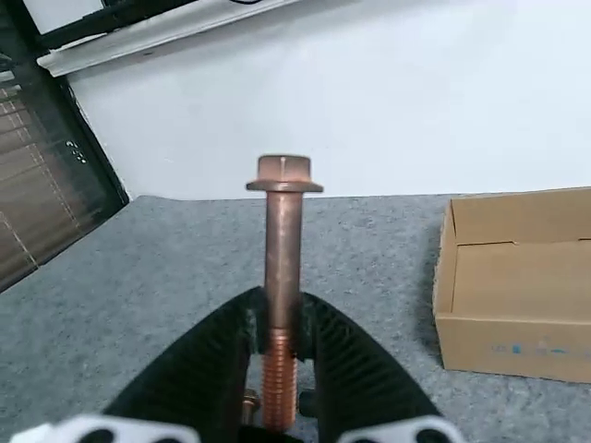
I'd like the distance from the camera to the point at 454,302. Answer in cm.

34.0 cm

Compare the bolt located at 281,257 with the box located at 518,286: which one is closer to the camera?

the bolt

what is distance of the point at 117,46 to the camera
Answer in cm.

53.6 cm

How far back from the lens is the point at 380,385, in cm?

9.0 cm

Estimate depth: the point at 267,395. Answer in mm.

120 mm

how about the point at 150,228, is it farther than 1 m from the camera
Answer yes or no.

no

